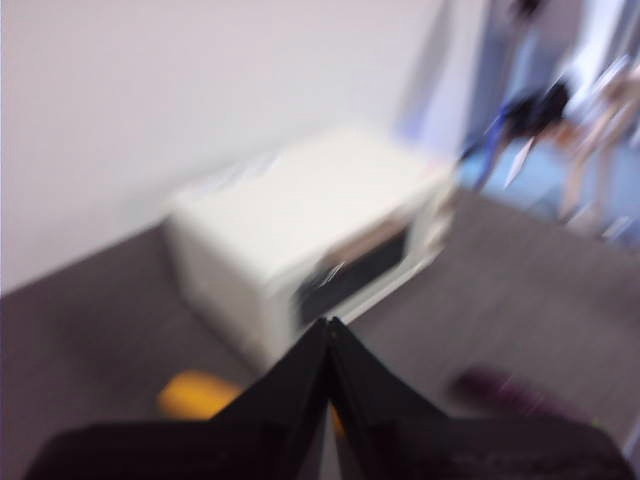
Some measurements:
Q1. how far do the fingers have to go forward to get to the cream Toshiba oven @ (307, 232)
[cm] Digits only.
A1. 38.5

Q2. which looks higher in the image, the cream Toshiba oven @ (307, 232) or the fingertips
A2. the cream Toshiba oven @ (307, 232)

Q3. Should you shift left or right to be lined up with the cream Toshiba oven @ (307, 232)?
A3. left

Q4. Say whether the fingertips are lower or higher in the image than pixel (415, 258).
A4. lower

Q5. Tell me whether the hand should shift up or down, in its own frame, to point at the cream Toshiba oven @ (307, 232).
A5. down

